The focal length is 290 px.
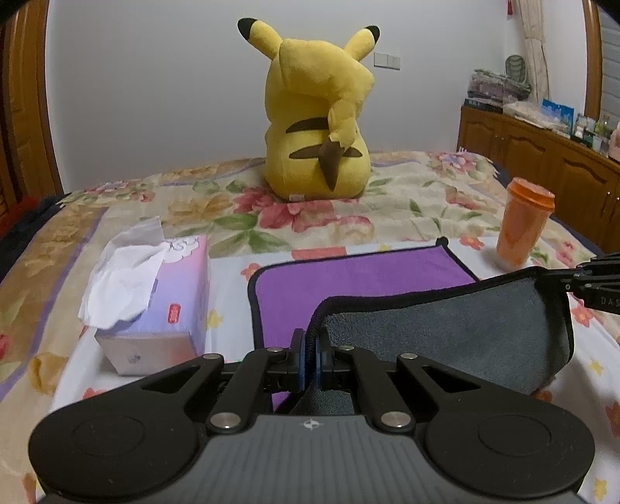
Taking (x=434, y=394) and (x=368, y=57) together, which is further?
(x=368, y=57)

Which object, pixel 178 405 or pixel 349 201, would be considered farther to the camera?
pixel 349 201

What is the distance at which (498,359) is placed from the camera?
0.185 metres

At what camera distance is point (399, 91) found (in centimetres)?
143.5

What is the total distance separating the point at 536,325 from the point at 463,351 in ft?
0.303

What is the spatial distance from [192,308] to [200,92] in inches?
56.21

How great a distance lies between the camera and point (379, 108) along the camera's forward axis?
4.856 feet

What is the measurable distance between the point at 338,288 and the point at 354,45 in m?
0.612

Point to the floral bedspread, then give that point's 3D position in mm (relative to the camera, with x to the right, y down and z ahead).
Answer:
(407, 202), at (210, -147, 607)

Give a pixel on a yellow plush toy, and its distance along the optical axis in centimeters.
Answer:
[318, 128], 52.7 centimeters

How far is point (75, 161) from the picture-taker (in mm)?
1160

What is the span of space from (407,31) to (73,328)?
194.2cm

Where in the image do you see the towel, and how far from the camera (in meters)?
[360, 283], 0.340 meters

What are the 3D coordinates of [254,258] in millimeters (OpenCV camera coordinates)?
(-79, -13, 386)

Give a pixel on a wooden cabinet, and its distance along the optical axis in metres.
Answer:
(543,155), 1.038 metres

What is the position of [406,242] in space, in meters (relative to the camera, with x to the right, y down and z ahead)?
(0.146, -0.040, 0.436)

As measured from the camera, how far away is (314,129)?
52.9 centimetres

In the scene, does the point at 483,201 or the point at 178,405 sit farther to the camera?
the point at 483,201

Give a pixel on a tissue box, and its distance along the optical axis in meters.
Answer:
[155, 295], 0.223 meters

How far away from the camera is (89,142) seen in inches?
44.83

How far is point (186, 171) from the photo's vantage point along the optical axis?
76.2cm

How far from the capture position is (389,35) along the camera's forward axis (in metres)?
1.209
